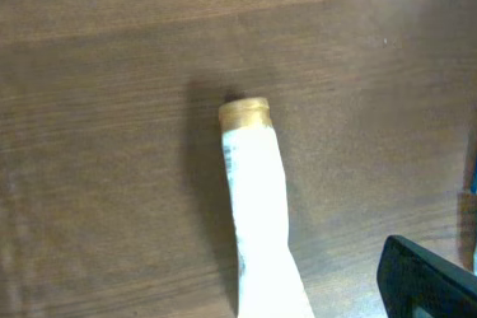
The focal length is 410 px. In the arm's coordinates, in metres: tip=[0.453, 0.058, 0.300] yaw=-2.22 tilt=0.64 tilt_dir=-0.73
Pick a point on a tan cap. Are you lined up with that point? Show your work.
Tan cap: pixel (242, 113)
Spot straight below the gripper: (158, 207)
Error right in the image ≈ 0.075 m
Error up in the image ≈ 0.087 m
Image right, in the arm's axes = (cos(yaw), sin(yaw)) = (cos(-2.22), sin(-2.22)) = (-0.605, -0.797)
Image up, in the arm's axes = (-sin(yaw), cos(yaw)) = (0.797, -0.605)
Move = error right × image right + error up × image up = 0.075 × (-0.605, -0.797) + 0.087 × (0.797, -0.605) = (0.024, -0.112) m
New position = tip + move = (0.453, 0.058) + (0.024, -0.112) = (0.477, -0.054) m
Length of the move = √(0.024² + (-0.112)²) = 0.115 m
Lined up (within 0.02 m)? 0.115 ≥ 0.02, so no
